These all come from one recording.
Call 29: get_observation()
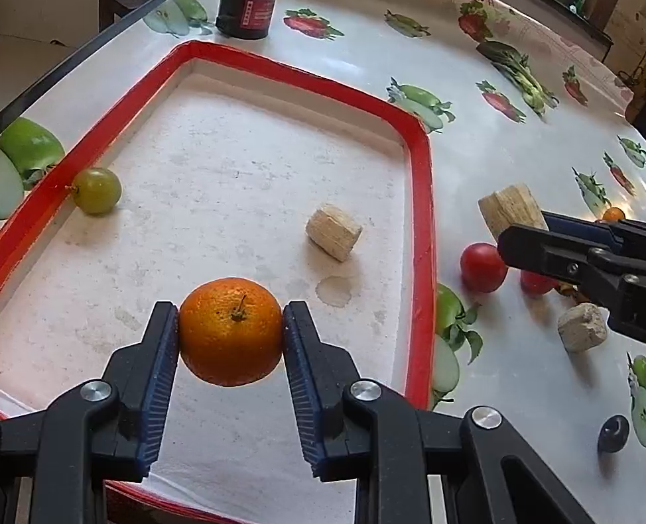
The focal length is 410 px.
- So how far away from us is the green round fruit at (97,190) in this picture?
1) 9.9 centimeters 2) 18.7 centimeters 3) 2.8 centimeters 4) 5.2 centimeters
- 2
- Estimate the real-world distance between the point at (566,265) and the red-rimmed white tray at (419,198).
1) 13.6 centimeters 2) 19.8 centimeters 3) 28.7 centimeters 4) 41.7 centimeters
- 1
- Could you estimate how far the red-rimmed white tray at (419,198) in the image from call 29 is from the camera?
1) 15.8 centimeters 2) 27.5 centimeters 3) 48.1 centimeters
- 2
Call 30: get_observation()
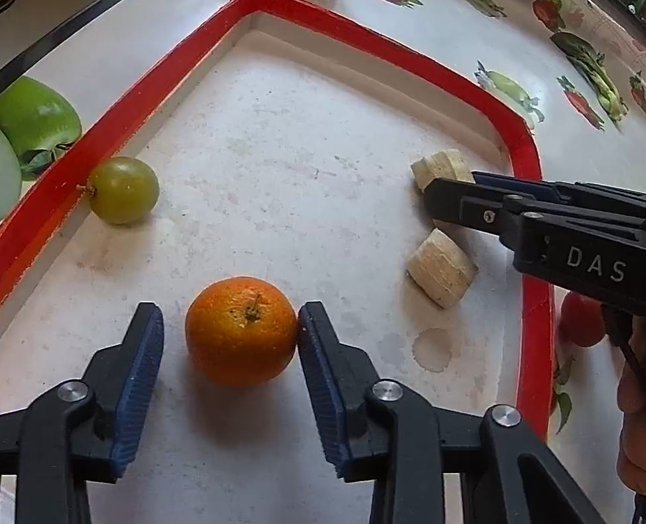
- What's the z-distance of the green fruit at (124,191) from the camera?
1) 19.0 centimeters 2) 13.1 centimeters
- 2
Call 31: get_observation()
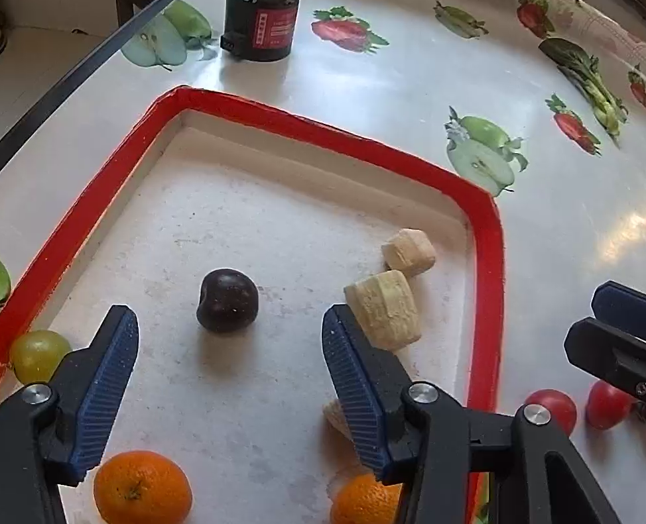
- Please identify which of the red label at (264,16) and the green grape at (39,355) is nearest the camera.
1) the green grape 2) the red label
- 1
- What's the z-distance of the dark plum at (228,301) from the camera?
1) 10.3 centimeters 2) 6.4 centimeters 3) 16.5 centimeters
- 3
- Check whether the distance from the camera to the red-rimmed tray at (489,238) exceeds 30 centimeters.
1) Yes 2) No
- 2
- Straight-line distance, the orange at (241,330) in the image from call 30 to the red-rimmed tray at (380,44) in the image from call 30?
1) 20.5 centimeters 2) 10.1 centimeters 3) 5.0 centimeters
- 1
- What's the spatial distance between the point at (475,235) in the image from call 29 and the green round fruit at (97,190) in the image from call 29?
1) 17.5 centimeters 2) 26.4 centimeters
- 2
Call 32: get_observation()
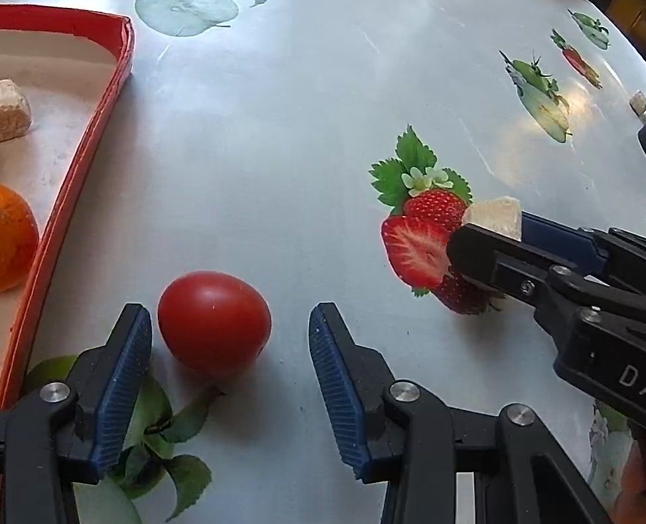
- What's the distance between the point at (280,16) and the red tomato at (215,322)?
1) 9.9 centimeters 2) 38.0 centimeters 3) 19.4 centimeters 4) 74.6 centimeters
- 3
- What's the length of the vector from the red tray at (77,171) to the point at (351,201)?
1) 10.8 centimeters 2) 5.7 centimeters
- 1
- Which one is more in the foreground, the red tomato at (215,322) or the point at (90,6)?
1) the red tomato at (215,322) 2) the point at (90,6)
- 1
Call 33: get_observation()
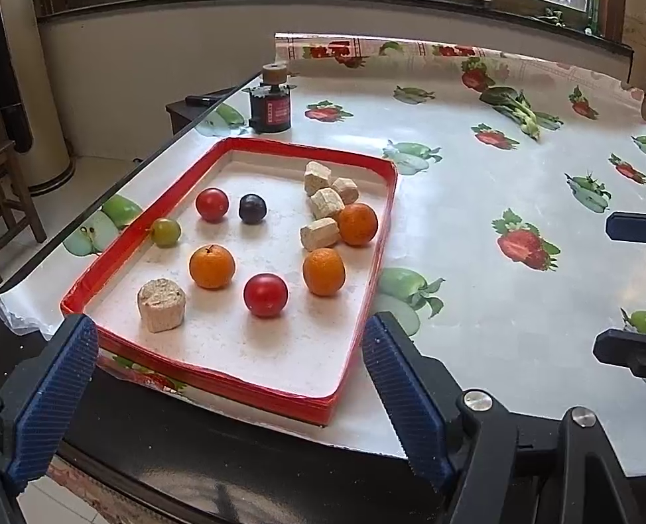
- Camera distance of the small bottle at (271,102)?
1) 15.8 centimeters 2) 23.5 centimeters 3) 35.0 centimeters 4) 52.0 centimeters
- 4
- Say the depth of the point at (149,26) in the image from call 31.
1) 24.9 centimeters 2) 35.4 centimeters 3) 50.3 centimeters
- 1
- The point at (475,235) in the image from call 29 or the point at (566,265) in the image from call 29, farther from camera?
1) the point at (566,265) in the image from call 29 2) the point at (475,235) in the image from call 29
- 2
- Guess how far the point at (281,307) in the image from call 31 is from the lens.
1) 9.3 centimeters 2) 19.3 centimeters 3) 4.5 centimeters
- 2
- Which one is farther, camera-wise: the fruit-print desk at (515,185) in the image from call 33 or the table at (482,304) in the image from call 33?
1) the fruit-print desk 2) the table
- 1
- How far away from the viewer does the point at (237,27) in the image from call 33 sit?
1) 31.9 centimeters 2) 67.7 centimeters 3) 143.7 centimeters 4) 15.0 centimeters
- 3
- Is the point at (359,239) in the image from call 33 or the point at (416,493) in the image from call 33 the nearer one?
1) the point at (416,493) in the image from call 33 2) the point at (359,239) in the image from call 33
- 1
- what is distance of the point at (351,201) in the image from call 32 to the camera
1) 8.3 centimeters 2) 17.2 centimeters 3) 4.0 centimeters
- 2
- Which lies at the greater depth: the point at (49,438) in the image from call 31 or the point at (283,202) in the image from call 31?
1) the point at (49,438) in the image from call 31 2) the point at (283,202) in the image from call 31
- 2
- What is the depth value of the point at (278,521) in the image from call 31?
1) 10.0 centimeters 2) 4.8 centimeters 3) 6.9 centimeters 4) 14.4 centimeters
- 4
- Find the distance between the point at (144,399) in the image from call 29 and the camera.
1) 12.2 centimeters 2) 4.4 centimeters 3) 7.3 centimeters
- 3
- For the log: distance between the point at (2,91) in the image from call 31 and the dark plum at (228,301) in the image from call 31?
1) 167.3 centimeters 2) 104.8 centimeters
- 1
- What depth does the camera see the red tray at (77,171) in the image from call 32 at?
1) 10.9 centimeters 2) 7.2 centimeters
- 1
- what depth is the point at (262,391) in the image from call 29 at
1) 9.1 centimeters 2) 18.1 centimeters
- 2
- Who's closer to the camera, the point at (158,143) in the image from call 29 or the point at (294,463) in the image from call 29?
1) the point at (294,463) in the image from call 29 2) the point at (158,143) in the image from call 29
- 1
